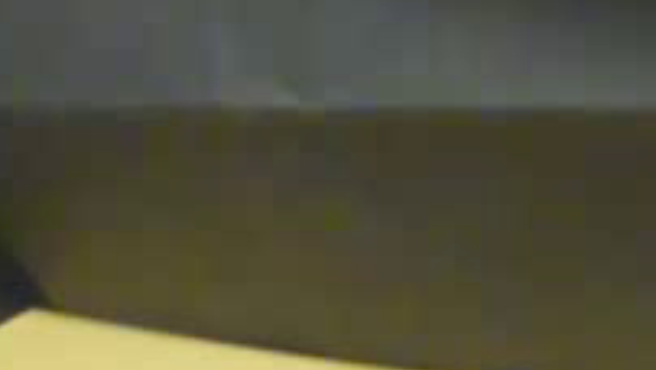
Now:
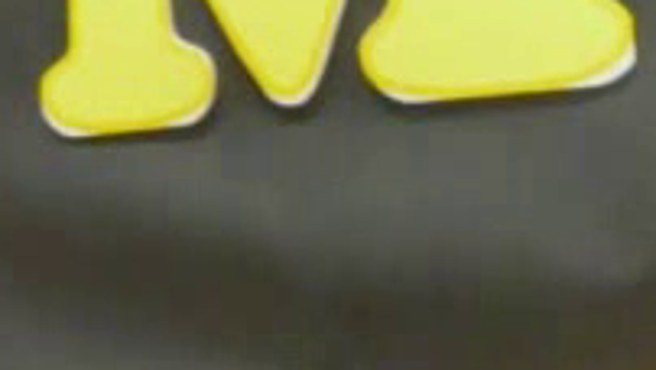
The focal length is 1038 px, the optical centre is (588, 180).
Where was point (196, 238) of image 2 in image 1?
out of view
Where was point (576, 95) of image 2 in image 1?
out of view
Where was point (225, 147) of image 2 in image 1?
out of view
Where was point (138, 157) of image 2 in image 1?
out of view
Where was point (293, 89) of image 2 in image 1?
out of view
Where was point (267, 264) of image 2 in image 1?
out of view
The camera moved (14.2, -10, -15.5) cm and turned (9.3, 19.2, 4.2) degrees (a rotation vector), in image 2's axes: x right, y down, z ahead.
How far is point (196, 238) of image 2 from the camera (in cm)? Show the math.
Same point in image 1: out of view, so can't triangulate
Estimated depth ≈ 59.1 cm
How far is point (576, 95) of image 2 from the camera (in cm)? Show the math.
Same point in image 1: out of view, so can't triangulate
Estimated depth ≈ 57.7 cm
